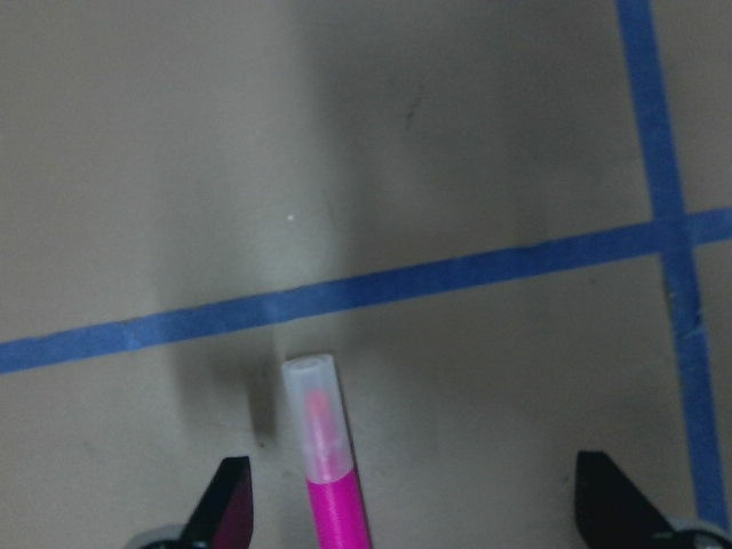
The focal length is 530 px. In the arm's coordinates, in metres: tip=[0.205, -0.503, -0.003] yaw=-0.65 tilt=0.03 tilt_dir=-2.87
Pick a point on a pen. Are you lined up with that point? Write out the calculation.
Pen: pixel (329, 456)
Spot straight below the gripper: (408, 451)
Offset right in the picture ~ -0.025 m
Offset up in the picture ~ 0.001 m
Picture right, in the arm's axes = (cos(yaw), sin(yaw)) = (cos(-0.65), sin(-0.65)) = (0.796, -0.605)
Picture up, in the arm's axes = (-sin(yaw), cos(yaw)) = (0.605, 0.796)
Move = offset right * picture right + offset up * picture up = -0.025 * (0.796, -0.605) + 0.001 * (0.605, 0.796) = (-0.019, 0.016) m
New position = tip + move = (0.205, -0.503) + (-0.019, 0.016) = (0.186, -0.487) m
Length of the move = sqrt((-0.019)**2 + 0.016**2) = 0.025 m
Lined up (within 0.02 m)? 0.025 >= 0.02, so no
